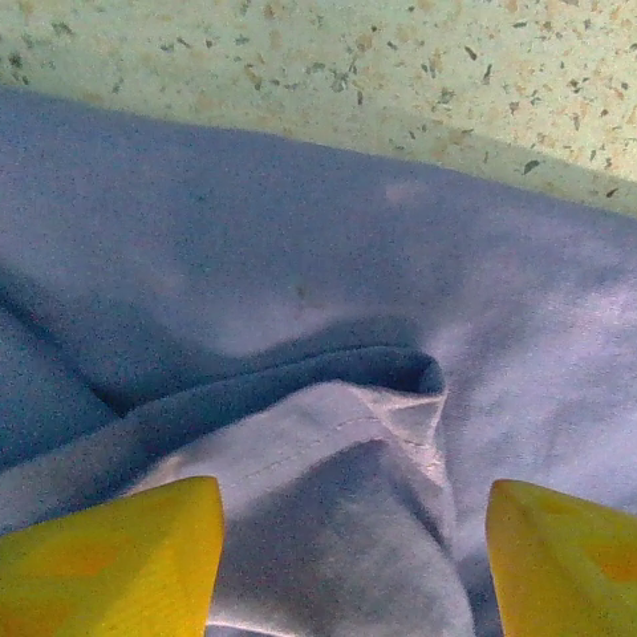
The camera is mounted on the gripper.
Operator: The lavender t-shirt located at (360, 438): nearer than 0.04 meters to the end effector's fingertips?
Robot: Yes.
